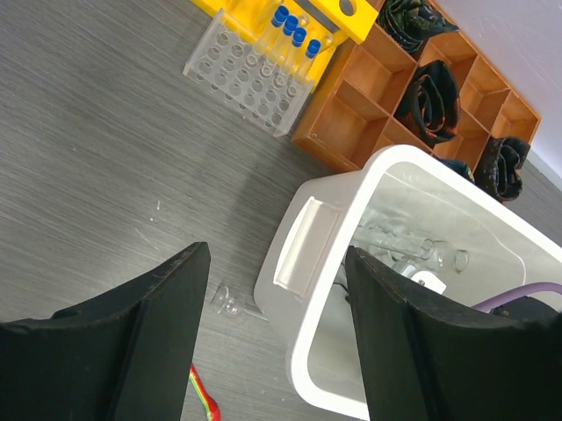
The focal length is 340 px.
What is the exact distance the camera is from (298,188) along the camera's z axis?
0.450 meters

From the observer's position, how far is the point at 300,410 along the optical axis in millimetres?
473

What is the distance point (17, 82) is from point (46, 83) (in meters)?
0.024

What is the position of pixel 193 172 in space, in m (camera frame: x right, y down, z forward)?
(-0.101, -0.046, 0.397)

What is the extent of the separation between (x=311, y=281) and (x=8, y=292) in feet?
0.988

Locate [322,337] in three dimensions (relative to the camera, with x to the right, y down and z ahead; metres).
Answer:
(0.056, 0.170, 0.464)

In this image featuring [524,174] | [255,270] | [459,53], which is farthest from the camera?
[524,174]

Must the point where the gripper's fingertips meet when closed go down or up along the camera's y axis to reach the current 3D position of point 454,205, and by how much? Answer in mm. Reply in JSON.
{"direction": "up", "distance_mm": 23}

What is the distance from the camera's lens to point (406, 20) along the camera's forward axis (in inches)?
16.55

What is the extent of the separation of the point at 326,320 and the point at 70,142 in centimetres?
37.8

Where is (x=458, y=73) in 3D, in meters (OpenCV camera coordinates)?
(0.264, -0.206, 0.506)

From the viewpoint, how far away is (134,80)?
36.7 cm

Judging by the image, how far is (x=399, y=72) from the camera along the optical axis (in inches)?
18.75

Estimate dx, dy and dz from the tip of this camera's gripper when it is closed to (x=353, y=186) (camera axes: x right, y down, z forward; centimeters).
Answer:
(6.2, -3.8, 13.5)

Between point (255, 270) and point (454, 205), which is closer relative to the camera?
point (454, 205)

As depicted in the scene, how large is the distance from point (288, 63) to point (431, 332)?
14.76 inches

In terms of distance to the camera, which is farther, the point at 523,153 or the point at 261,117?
the point at 523,153

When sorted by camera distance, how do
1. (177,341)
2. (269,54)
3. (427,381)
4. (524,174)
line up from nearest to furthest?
(427,381) < (177,341) < (269,54) < (524,174)

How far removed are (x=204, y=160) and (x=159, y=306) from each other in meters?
0.328

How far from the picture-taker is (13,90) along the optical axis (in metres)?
0.327

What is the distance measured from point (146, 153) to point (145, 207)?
0.196 feet

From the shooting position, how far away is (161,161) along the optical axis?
38.3 cm

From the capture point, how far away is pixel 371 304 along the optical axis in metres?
0.109

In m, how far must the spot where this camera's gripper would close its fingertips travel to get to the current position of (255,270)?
0.293

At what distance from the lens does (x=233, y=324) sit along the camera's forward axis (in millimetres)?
427

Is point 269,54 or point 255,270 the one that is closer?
point 269,54

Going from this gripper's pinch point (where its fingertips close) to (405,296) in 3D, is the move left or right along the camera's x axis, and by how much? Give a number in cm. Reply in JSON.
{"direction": "right", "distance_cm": 3.5}
